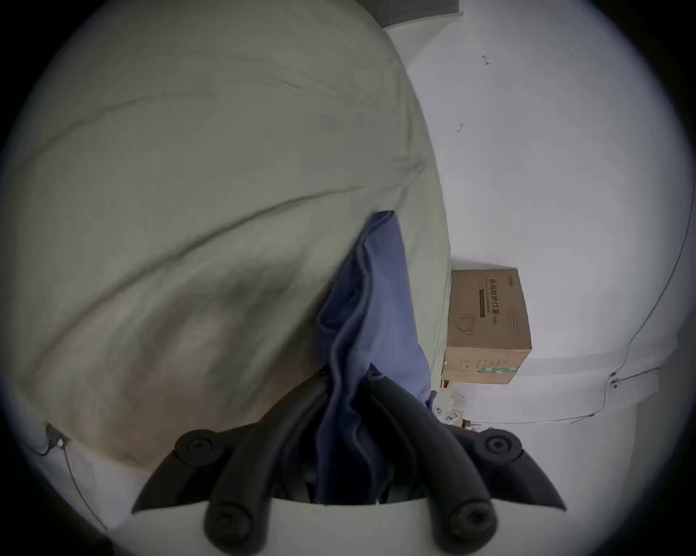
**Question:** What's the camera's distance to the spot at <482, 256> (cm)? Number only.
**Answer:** 116.9

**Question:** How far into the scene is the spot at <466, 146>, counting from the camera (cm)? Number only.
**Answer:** 76.4

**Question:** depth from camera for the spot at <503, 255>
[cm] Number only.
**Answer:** 109.1

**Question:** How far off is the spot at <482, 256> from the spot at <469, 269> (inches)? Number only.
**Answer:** 5.8

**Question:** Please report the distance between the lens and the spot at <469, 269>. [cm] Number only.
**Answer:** 128.3

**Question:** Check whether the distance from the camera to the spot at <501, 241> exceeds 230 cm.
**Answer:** No

